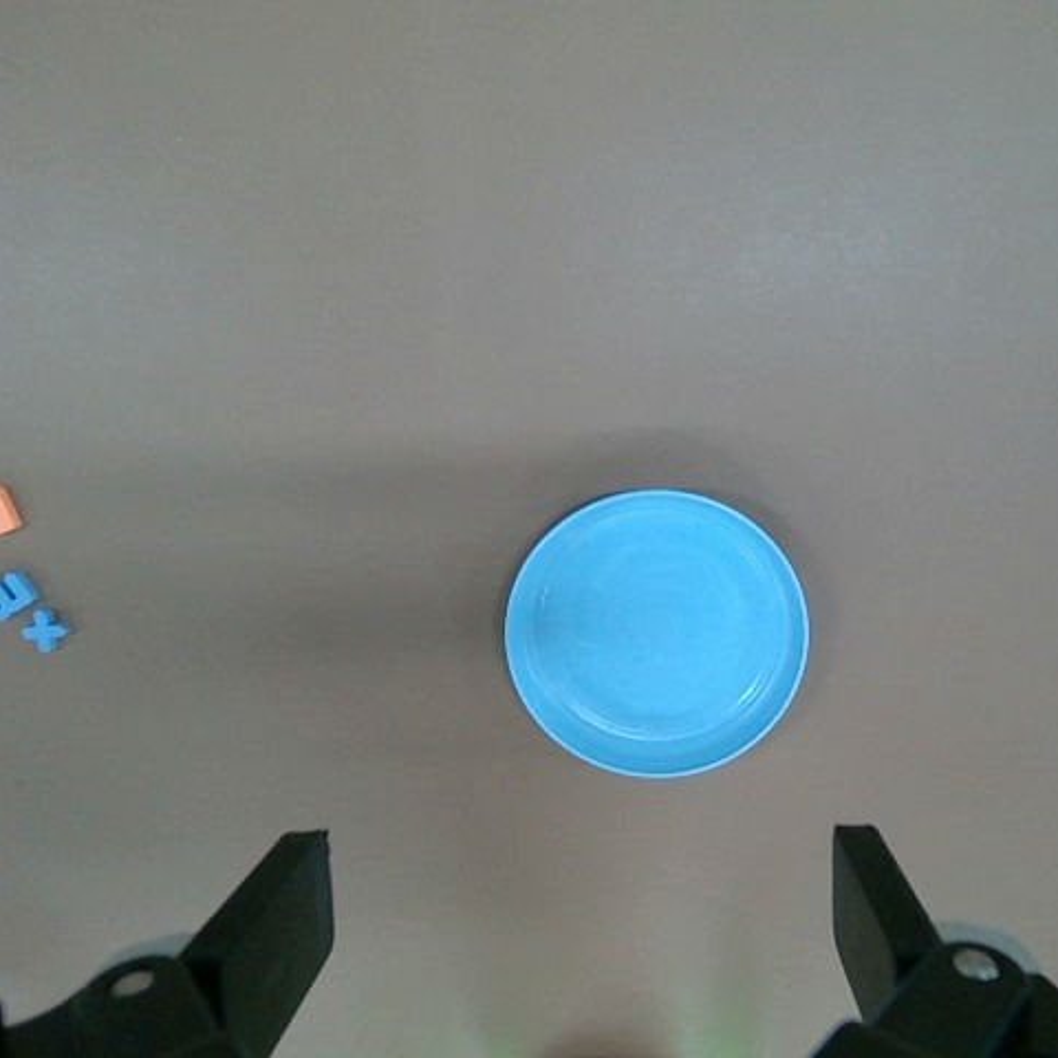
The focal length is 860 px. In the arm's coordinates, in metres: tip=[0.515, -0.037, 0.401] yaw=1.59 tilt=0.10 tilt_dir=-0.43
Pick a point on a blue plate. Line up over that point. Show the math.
Blue plate: at (660, 616)
Where the gripper would land: (641, 501)
Error right in the image: about 0.010 m
Error up in the image: about -0.081 m
Image right, in the arm's axes = (cos(yaw), sin(yaw)) = (cos(1.59), sin(1.59)) = (-0.019, 1.000)
Image up, in the arm's axes = (-sin(yaw), cos(yaw)) = (-1.000, -0.019)
Move = error right * image right + error up * image up = 0.010 * (-0.019, 1.000) + (-0.081) * (-1.000, -0.019) = (0.081, 0.012) m
Goal = tip + move = (0.515, -0.037) + (0.081, 0.012) = (0.596, -0.025) m
Length of the move = sqrt(0.081^2 + 0.012^2) = 0.082 m
Lined up to begin with (within 0.02 m)? 0.082 >= 0.02, so no
